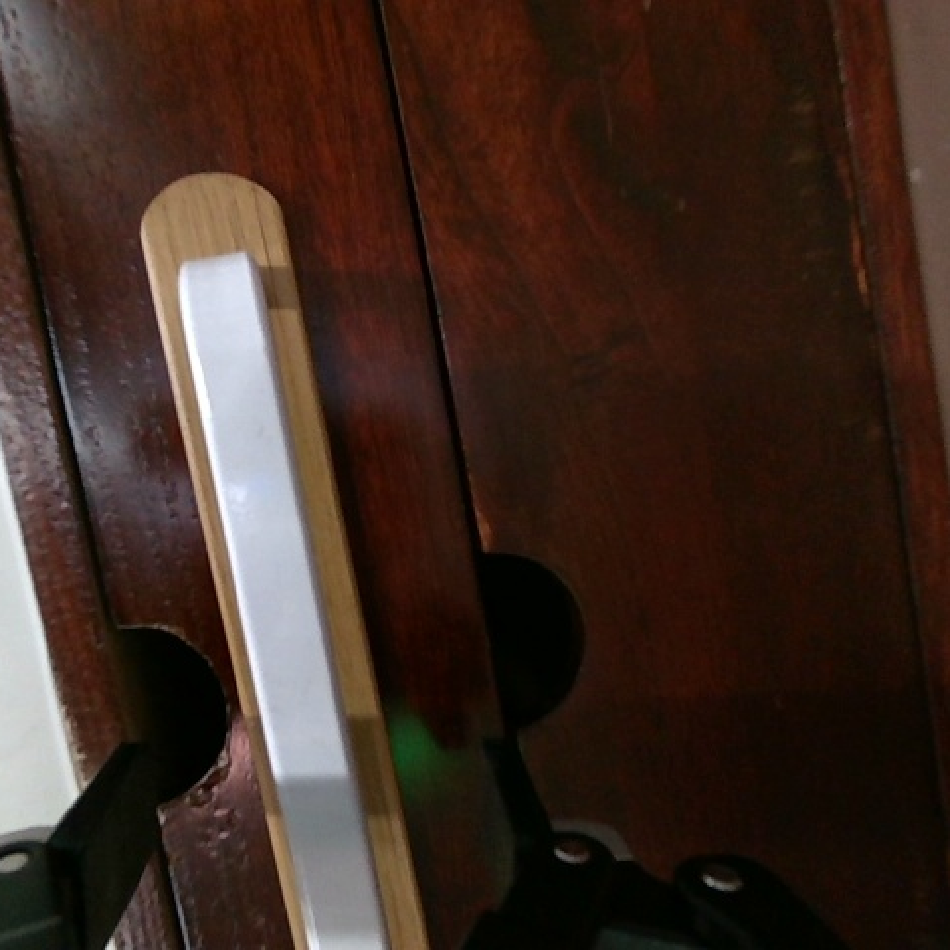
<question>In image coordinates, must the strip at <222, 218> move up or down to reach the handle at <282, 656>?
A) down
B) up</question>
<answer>A)</answer>
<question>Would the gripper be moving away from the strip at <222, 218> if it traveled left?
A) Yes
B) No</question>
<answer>B)</answer>
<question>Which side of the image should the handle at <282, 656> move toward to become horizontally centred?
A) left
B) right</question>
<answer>B)</answer>
